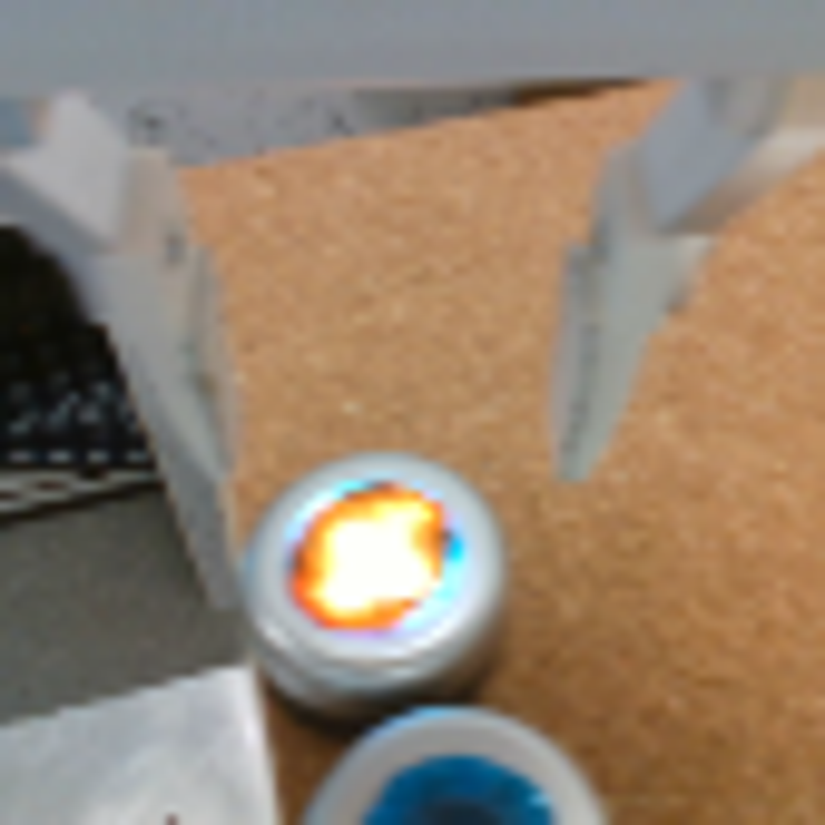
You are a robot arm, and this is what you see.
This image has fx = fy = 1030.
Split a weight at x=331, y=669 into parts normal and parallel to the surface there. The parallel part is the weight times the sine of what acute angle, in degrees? 43
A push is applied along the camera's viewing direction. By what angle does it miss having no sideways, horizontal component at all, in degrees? 37
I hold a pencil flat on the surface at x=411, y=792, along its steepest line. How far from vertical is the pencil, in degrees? 80
